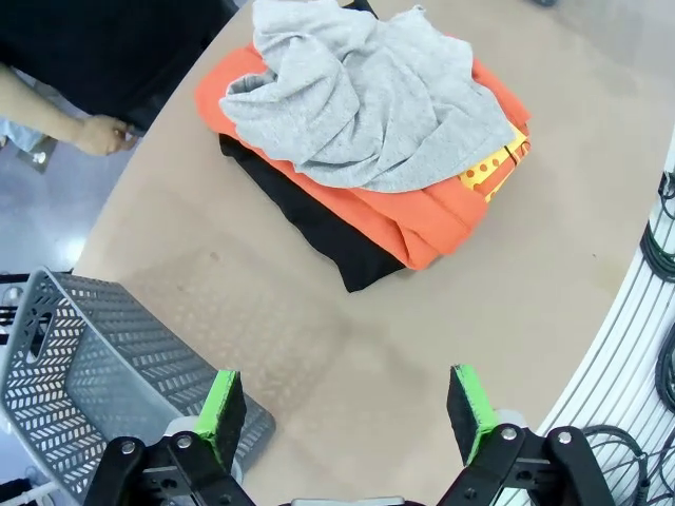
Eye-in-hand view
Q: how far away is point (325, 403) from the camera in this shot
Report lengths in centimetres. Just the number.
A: 38.3
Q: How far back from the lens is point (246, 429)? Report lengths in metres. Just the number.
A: 0.328
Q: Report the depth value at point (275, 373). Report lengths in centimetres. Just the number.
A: 39.4
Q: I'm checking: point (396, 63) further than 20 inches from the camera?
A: No
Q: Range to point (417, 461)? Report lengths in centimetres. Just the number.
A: 36.2
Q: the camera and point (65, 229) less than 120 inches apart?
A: Yes
